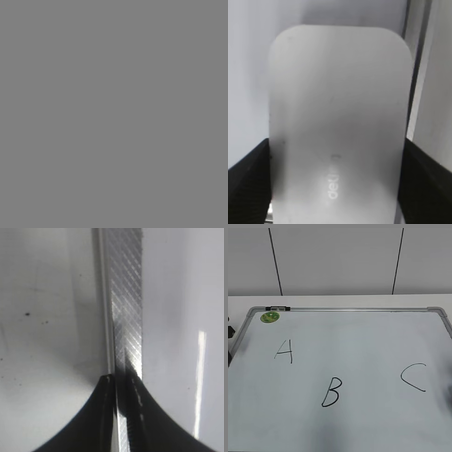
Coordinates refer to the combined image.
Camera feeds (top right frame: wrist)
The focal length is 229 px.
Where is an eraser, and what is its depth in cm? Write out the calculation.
Location: (335, 116)
Edges: (269, 124), (406, 124)
Apparent span = 406 - 269 = 137 px
Actual span ≈ 6.2 cm
Distance = focal length * actual span / apparent span = 229 * 6.2 / 137 = 10.4 cm
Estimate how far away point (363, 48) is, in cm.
10.0
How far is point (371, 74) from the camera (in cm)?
10.1
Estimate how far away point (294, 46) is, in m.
0.100
